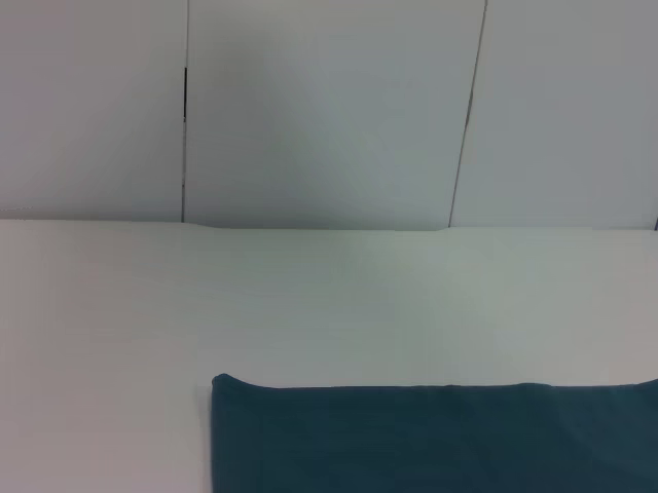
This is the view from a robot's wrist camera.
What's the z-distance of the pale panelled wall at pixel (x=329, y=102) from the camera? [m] 0.848
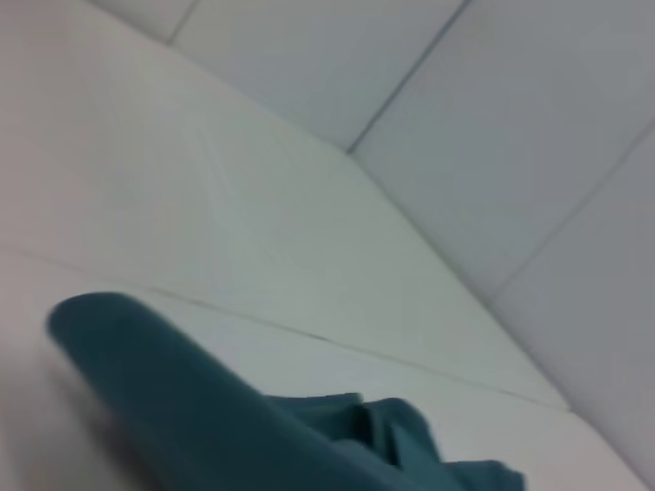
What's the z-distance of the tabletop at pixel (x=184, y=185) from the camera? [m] 0.609
